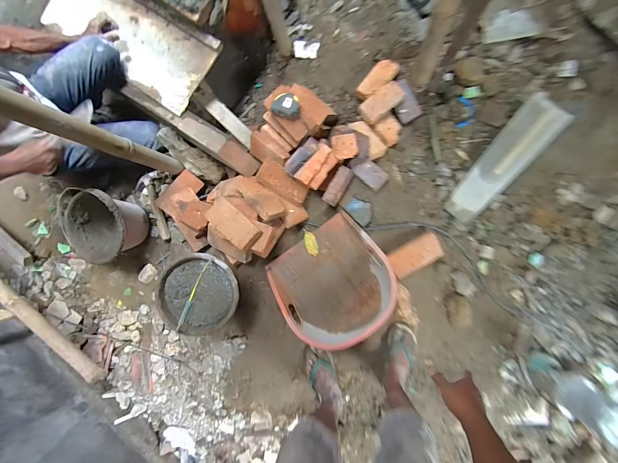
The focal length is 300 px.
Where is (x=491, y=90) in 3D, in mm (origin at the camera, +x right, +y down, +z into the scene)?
(748, -577, 1208)

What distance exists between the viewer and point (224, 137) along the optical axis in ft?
3.599

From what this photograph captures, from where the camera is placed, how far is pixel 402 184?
1.171 m

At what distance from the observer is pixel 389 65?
118.6 centimetres

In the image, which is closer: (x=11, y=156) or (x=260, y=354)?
(x=11, y=156)

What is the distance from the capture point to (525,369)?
1123mm

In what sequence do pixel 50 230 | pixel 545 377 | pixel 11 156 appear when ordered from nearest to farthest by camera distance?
1. pixel 11 156
2. pixel 545 377
3. pixel 50 230

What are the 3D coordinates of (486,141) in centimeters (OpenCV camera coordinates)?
(70.2, -35.4, 116.4)

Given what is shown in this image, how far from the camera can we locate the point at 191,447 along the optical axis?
1.313 m

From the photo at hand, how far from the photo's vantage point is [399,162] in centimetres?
117.5

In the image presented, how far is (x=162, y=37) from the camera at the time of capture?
113.0 cm

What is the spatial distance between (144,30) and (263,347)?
135.0 cm

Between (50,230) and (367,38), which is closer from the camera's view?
(367,38)

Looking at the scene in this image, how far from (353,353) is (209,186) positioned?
0.956 metres

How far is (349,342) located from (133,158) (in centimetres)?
99.5

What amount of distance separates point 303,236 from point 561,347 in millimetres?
1064

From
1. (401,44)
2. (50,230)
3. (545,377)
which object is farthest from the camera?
(50,230)

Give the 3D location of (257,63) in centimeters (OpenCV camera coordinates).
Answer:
(-25.3, -83.0, 145.3)

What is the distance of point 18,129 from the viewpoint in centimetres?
102.6

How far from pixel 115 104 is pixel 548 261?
2.025 meters

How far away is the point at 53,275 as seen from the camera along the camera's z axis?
1450mm

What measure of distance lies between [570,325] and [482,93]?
947mm

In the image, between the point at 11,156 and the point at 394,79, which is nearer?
the point at 11,156
